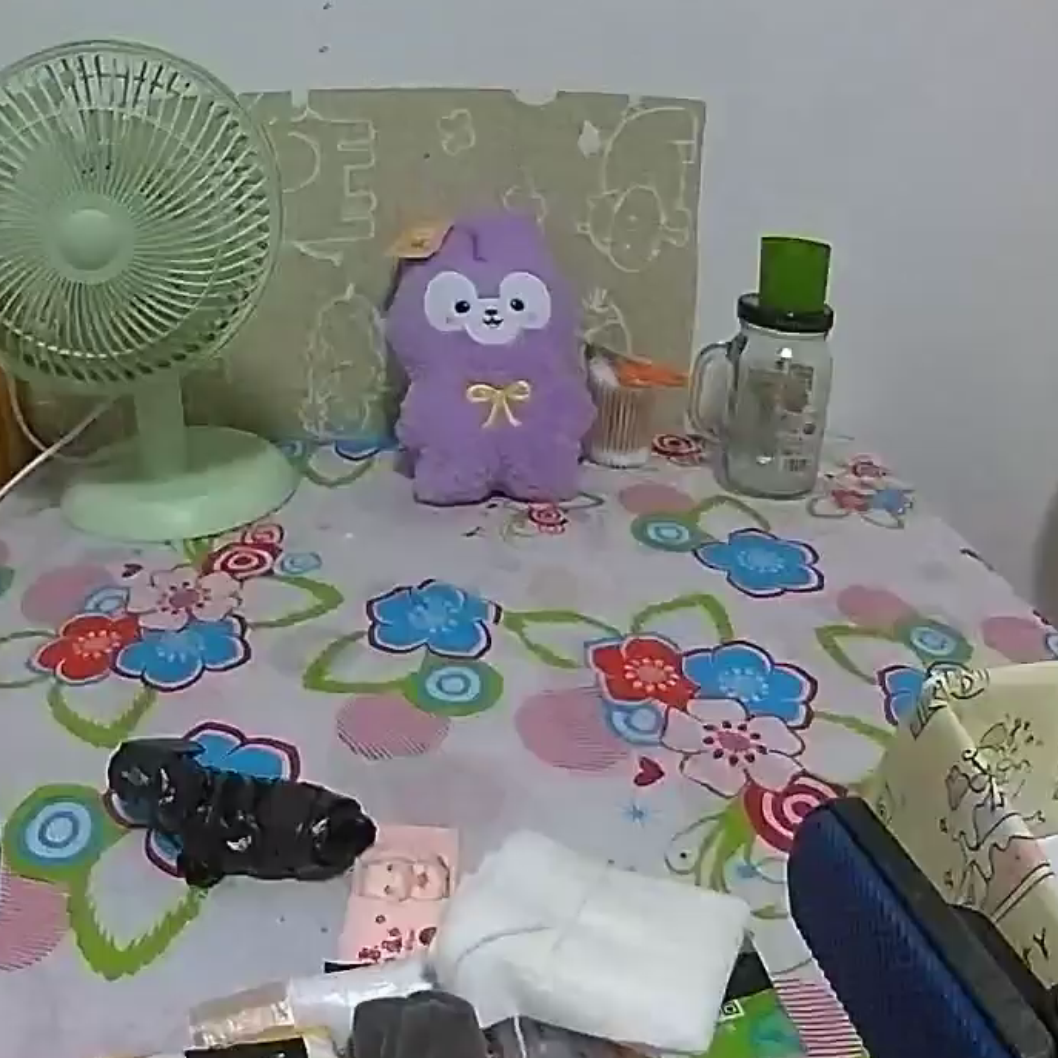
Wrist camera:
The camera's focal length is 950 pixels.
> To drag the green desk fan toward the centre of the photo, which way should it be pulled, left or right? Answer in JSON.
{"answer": "right"}
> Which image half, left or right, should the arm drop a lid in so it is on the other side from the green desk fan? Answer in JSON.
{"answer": "right"}
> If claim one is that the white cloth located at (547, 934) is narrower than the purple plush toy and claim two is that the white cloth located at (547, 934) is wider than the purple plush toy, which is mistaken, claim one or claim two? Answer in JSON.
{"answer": "claim two"}
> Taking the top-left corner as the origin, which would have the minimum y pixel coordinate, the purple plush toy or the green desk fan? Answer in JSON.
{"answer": "the green desk fan"}
